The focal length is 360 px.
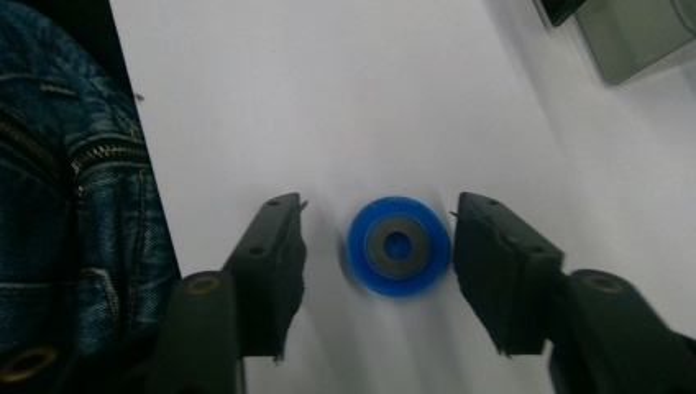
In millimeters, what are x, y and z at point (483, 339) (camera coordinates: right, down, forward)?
(41, 43, 106)

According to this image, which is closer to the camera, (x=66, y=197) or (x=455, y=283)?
(x=455, y=283)

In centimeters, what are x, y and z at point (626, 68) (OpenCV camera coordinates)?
(8.4, -3.9, 10.6)

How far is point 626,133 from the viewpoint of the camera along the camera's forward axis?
114mm

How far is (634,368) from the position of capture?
0.04m

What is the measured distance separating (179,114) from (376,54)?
0.224ft

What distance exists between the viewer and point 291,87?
11.8 cm

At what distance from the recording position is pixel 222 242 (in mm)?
112

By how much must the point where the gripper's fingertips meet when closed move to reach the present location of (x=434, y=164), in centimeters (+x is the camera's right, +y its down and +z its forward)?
(1.9, -1.7, 0.1)

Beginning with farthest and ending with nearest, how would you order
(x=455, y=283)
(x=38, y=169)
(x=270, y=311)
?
(x=38, y=169)
(x=455, y=283)
(x=270, y=311)

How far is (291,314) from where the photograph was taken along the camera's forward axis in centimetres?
7.7

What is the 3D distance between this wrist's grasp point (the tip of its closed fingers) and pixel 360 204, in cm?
0.6

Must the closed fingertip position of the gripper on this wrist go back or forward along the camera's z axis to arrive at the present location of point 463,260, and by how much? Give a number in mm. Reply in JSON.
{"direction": "back", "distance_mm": 25}

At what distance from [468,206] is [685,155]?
8.4cm

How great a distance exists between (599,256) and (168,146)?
0.14m

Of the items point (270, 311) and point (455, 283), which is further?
point (455, 283)

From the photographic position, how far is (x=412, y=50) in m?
0.12

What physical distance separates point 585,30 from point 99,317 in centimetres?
20.8

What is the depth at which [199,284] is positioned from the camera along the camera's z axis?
2.43 inches

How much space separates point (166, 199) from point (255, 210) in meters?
0.03

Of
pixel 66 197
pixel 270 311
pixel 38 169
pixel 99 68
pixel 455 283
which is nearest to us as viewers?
pixel 270 311

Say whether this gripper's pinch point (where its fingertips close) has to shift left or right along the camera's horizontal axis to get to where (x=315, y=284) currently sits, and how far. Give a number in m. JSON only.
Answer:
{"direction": "left", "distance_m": 0.018}

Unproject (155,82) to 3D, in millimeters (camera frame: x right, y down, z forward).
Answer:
(-65, -38, 119)

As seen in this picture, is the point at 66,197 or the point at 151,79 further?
the point at 66,197

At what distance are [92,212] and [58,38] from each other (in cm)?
11.9

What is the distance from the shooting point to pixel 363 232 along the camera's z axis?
10.5 centimetres

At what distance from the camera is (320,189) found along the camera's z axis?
0.11 metres
